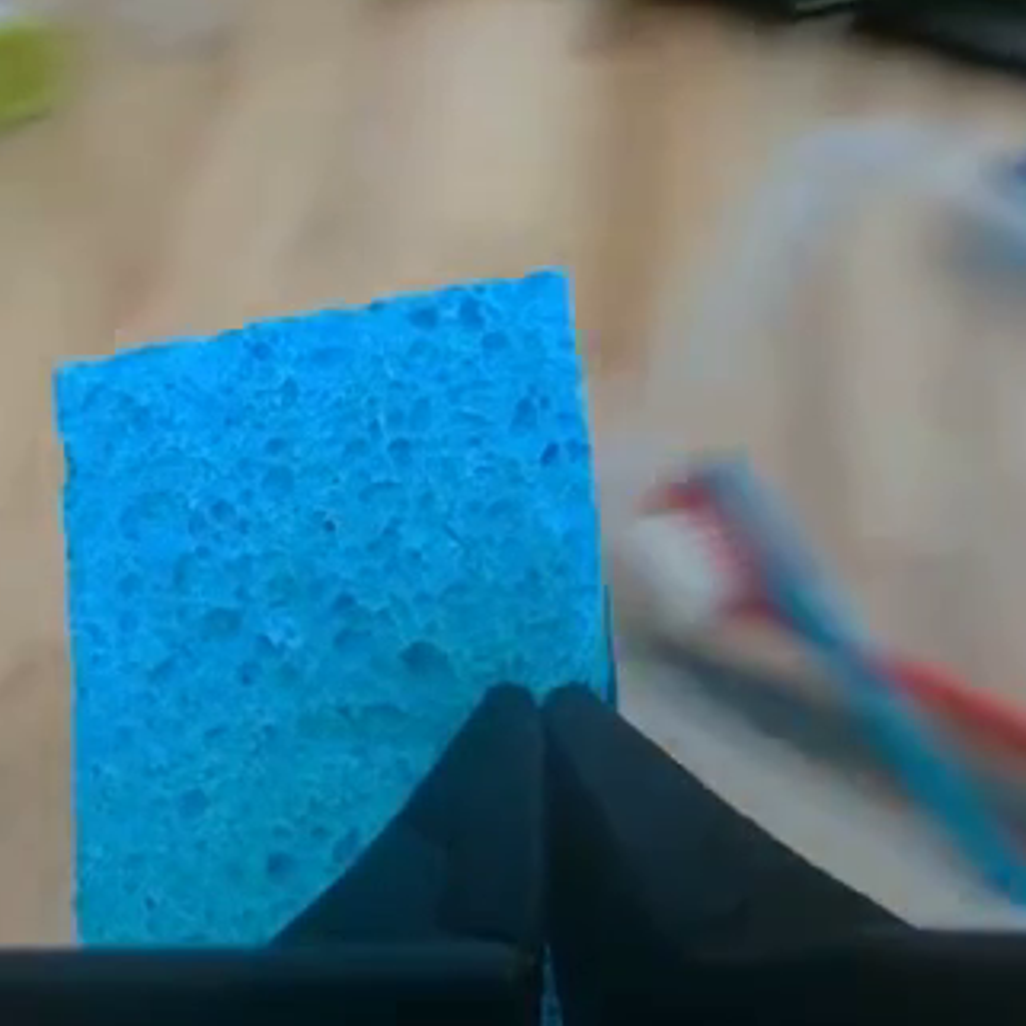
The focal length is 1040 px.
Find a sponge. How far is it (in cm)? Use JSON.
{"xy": [330, 509], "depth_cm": 11.5}
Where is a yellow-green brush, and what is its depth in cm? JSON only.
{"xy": [4, 68], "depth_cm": 38.8}
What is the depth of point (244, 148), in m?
0.42
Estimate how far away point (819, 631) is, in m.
0.34
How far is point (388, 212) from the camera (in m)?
0.42
